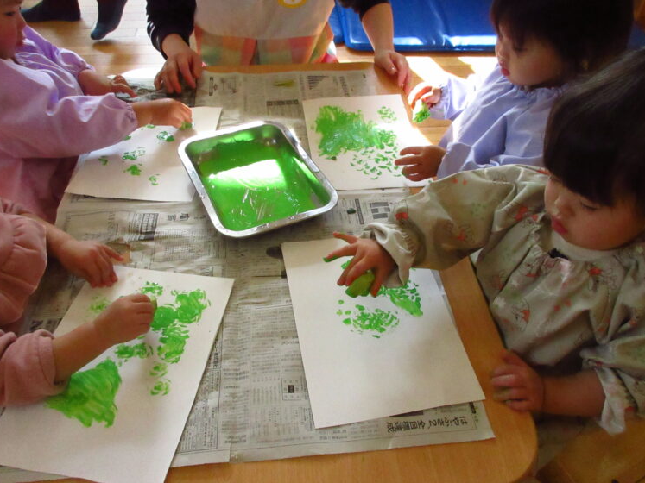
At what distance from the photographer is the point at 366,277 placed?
2.20 feet

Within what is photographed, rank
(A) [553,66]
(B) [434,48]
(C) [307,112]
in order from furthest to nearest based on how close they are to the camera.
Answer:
1. (B) [434,48]
2. (C) [307,112]
3. (A) [553,66]

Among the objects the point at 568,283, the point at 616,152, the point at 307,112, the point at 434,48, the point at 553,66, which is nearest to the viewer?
the point at 616,152

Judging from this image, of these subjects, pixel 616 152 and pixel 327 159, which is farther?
pixel 327 159

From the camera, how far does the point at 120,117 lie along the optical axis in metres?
0.92

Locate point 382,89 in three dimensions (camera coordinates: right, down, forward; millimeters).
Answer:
(151, -381, 1148)

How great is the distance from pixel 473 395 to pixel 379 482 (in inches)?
6.8

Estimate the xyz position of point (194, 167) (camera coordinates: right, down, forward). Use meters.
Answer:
(-0.25, -0.15, 0.90)

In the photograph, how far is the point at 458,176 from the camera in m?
0.73

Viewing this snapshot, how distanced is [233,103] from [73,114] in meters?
0.35

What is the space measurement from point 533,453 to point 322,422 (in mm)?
262

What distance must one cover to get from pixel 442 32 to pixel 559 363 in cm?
213

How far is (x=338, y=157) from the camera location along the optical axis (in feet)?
3.16

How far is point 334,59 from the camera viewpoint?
1383 millimetres

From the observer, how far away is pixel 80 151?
0.90 meters

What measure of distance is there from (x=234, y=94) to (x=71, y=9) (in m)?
1.97

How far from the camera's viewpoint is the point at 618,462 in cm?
69

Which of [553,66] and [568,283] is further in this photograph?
[553,66]

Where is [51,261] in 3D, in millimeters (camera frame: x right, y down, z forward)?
(-438, 33, 739)

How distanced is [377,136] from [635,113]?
57cm

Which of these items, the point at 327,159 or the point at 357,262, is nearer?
the point at 357,262

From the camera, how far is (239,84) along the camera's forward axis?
1.13m

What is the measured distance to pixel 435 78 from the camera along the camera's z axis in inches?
84.6
